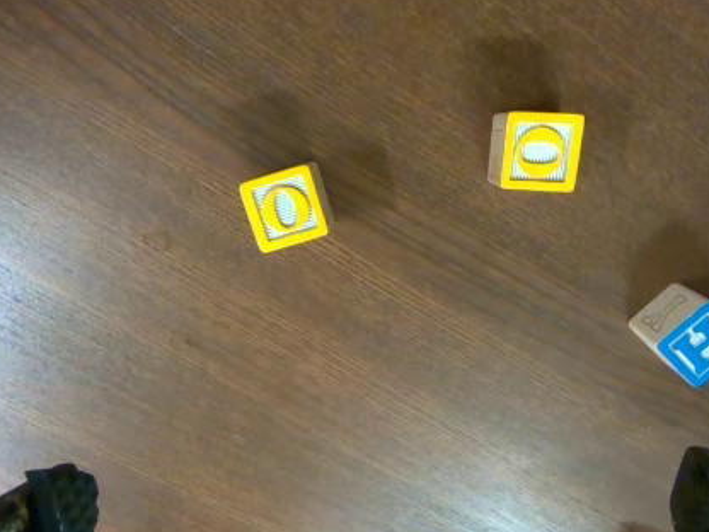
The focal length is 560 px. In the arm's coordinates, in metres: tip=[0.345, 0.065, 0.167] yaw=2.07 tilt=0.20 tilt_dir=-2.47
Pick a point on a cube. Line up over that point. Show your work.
Cube: at (682, 324)
Where the gripper would land: (378, 272)
Error right in the image ≈ 0.132 m
Error up in the image ≈ -0.014 m
Image right, in the arm's axes = (cos(yaw), sin(yaw)) = (cos(2.07), sin(2.07)) = (-0.479, 0.878)
Image up, in the arm's axes = (-sin(yaw), cos(yaw)) = (-0.878, -0.479)
Move = error right * image right + error up * image up = 0.132 * (-0.479, 0.878) + (-0.014) * (-0.878, -0.479) = (-0.051, 0.123) m
Goal = tip + move = (0.345, 0.065) + (-0.051, 0.123) = (0.294, 0.188) m
Distance to move = sqrt((-0.051)^2 + 0.123^2) = 0.133 m
Lined up to begin with (within 0.02 m)? 0.133 >= 0.02, so no
